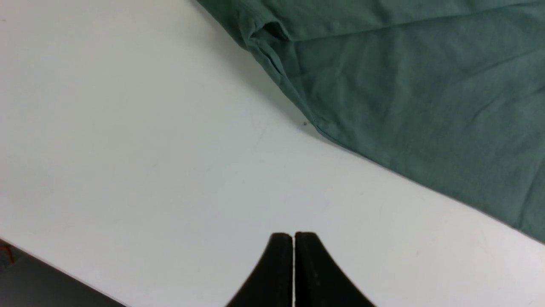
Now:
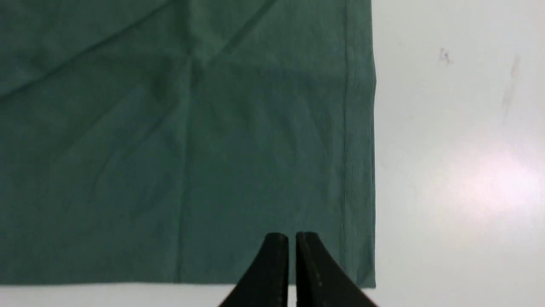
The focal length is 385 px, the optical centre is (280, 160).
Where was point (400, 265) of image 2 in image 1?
out of view
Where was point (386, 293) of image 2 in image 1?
out of view
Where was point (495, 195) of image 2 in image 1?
out of view
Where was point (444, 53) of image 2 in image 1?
out of view
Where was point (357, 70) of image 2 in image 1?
out of view
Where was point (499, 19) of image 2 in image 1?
out of view
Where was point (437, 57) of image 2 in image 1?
out of view
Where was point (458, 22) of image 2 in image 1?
out of view
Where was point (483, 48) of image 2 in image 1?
out of view
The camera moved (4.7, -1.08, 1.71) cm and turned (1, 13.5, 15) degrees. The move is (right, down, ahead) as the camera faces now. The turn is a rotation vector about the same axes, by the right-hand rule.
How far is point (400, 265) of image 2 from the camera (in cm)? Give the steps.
Match in image 1: out of view, so can't triangulate
Depth ≈ 31.2 cm
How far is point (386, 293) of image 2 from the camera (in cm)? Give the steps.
Match in image 1: out of view, so can't triangulate
Depth ≈ 30.6 cm
